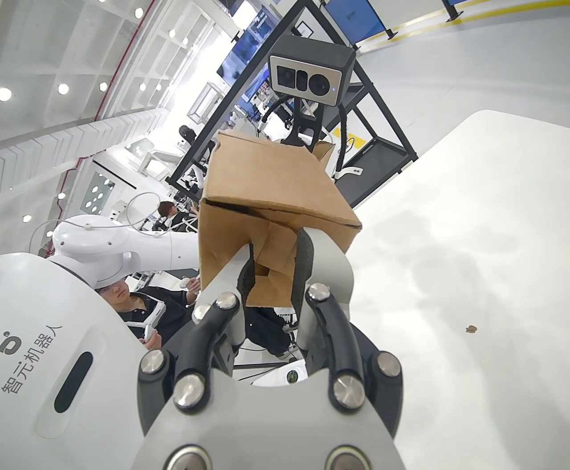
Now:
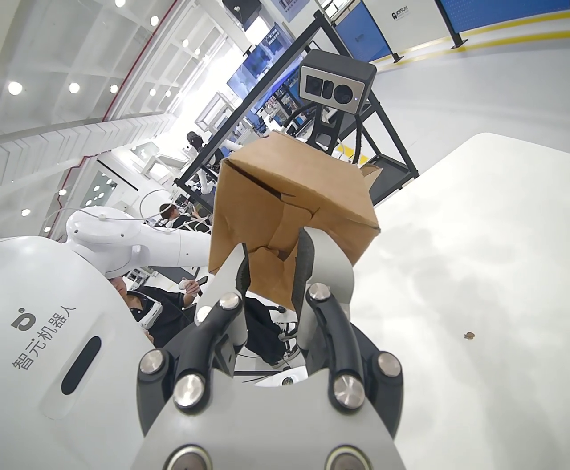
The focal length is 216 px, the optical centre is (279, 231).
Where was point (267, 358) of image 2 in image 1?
[273, 350]
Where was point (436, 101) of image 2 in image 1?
[434, 78]
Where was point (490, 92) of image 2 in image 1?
[490, 66]
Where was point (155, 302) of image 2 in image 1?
[158, 302]
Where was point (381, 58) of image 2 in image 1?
[375, 36]
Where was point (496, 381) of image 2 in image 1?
[498, 376]
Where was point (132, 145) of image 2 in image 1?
[127, 143]
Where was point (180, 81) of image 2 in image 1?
[169, 73]
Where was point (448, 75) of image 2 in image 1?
[445, 50]
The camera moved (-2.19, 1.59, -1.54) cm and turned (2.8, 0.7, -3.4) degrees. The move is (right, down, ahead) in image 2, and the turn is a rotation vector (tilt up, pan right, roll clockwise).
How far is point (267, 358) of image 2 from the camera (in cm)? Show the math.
Match in image 1: (273, 350)
Lens distortion: small
With the camera's turn undone = (273, 350) rotated by (-2.8, -0.7, 3.4) degrees = (263, 364)
Disparity in y = 364 - 358 = 6 px, too small to triangulate
Depth by eye ≈ 107.0 cm
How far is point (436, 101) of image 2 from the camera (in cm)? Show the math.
Match in image 1: (434, 78)
Lens distortion: too large to triangulate
Depth by eye ≈ 204.5 cm
